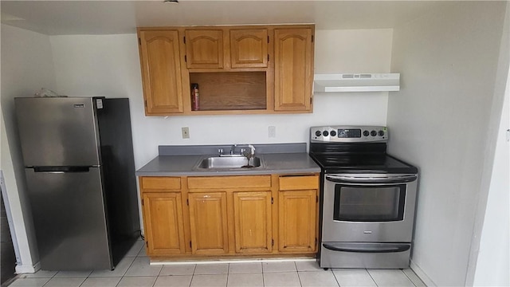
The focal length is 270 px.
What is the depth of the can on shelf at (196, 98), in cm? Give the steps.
Endpoints: (194, 83), (196, 110)
Physical size ≈ 27.0 cm
Apparent size = sqrt((196 - 194)^2 + (110 - 83)^2) = 27 px
Depth = focal length * physical size / apparent size = 270 * 27.0 / 27 = 270.0 cm
